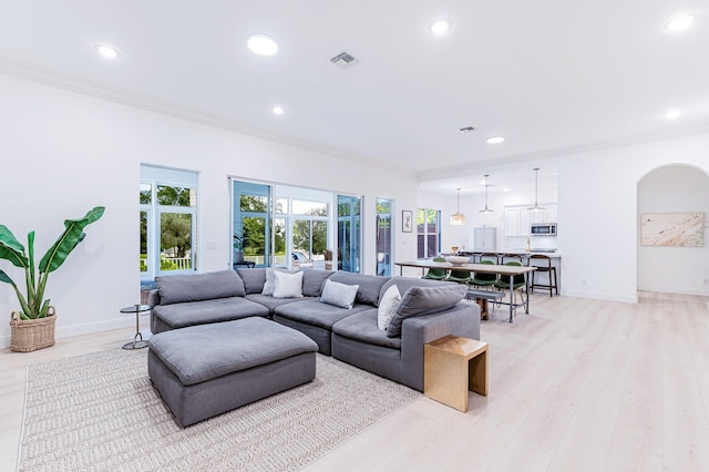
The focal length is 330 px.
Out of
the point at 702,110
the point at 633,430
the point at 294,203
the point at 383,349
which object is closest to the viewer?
the point at 633,430

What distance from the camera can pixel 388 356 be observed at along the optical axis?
108 inches

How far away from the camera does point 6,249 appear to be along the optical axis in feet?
10.6

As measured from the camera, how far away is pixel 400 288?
360 cm

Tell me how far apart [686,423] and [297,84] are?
14.4 ft

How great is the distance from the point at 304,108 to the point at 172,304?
2981mm

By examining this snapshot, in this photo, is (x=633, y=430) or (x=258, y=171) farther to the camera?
(x=258, y=171)

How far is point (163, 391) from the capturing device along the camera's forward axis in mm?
2330

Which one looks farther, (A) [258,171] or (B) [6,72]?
(A) [258,171]

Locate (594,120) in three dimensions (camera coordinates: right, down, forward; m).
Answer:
(3.53, -1.70, 4.93)

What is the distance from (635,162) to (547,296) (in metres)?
2.79

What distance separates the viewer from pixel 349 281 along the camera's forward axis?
410 cm

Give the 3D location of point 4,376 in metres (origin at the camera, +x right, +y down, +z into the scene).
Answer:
(-2.92, 1.17, 2.80)

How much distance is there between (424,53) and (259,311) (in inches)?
125

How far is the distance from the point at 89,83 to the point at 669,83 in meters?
6.61

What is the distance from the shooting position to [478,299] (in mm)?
5016

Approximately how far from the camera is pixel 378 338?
9.20 feet

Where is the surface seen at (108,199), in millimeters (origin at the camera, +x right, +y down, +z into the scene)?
(-3019, -441, 4102)

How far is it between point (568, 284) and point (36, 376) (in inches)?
306

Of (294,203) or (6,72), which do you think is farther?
(294,203)

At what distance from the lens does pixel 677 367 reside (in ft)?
9.92

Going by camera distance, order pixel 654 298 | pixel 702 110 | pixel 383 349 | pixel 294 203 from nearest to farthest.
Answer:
pixel 383 349
pixel 702 110
pixel 654 298
pixel 294 203

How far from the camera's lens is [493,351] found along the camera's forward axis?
3480mm
